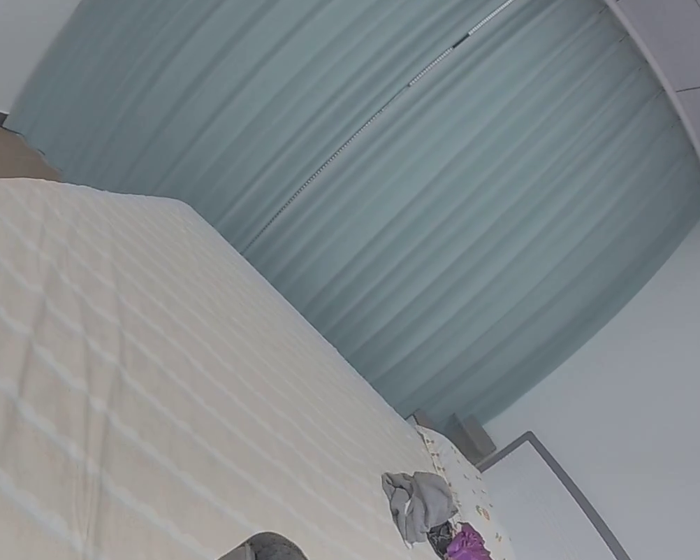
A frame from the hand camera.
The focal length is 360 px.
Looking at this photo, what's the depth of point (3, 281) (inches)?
12.6 inches
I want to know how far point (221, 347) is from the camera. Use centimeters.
68.3 centimeters
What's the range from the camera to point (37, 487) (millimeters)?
190 millimeters
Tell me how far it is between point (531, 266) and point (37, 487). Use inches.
84.7 inches
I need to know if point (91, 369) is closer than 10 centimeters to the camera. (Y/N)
N
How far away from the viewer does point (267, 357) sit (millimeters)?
847 millimeters
